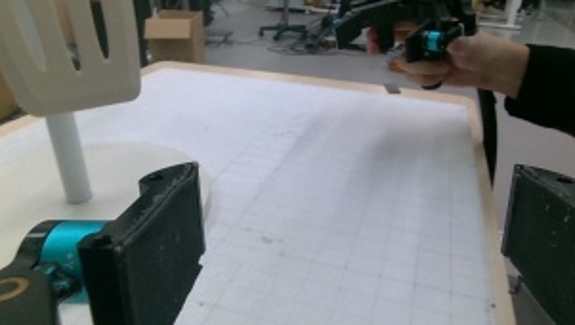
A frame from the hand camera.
how about the surface at x=209, y=75, is it farther than 500 mm from the camera
1: No
2: Yes
Answer: 2
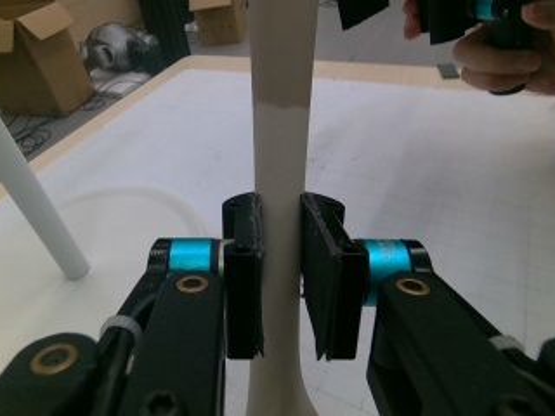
how about the beige kitchen spatula at x=283, y=130, is it farther than 40 mm from the camera
1: Yes
2: No
Answer: 1
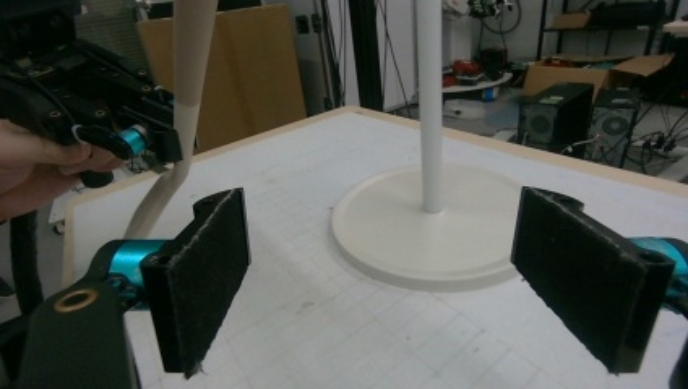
how about the surface at x=154, y=179, is it farther than 1000 mm from the camera
1: No
2: Yes
Answer: 1
